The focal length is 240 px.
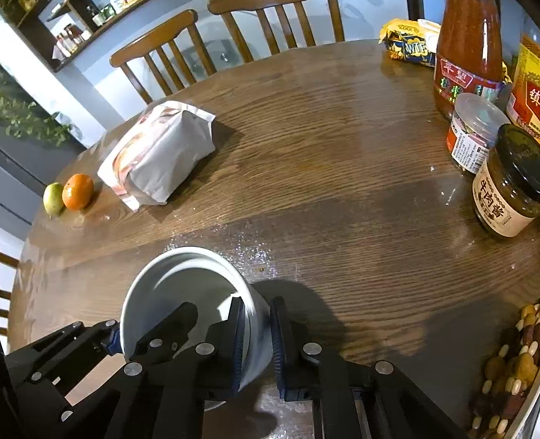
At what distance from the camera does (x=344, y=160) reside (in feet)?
0.63

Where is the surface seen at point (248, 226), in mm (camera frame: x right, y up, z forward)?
(-17, -5, 188)

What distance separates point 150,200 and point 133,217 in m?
0.05

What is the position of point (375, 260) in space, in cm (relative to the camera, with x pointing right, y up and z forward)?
(7.1, -2.6, 14.6)

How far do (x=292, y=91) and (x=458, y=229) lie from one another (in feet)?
0.79

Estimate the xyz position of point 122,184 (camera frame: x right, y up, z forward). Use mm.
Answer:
(-144, 38, 198)

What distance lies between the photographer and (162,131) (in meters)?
0.19

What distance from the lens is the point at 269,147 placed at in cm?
22.6

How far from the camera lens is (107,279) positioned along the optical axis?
0.21 metres

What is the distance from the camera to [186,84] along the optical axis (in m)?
0.91

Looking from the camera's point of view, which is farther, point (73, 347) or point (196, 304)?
point (196, 304)

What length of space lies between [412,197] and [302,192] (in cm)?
8.9

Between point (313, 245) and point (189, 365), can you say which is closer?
point (189, 365)

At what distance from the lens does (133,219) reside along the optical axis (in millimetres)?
239

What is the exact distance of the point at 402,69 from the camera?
244mm

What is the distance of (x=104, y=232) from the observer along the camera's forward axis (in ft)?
0.82

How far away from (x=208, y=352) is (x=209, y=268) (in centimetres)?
5.4

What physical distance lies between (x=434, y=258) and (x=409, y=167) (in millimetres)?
80

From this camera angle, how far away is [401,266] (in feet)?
0.46

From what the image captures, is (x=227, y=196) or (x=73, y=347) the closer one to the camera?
(x=73, y=347)

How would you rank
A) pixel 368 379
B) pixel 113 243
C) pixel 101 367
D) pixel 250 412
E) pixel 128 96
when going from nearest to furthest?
1. pixel 368 379
2. pixel 250 412
3. pixel 101 367
4. pixel 113 243
5. pixel 128 96

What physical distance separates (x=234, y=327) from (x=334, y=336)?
0.08 m

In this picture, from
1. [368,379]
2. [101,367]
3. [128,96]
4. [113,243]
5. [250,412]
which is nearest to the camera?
[368,379]
